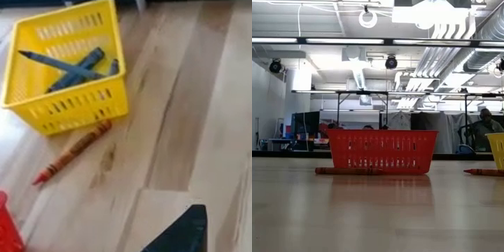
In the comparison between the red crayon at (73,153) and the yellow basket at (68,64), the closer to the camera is the red crayon.
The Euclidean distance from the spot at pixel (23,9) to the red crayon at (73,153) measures 34.1 centimetres.
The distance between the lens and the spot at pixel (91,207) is 32.4 centimetres.
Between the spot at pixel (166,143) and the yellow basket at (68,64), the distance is 15.2 centimetres.
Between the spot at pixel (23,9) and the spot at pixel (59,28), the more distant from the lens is the spot at pixel (23,9).
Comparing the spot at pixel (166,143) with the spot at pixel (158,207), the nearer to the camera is the spot at pixel (158,207).
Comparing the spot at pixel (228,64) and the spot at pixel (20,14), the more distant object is the spot at pixel (20,14).
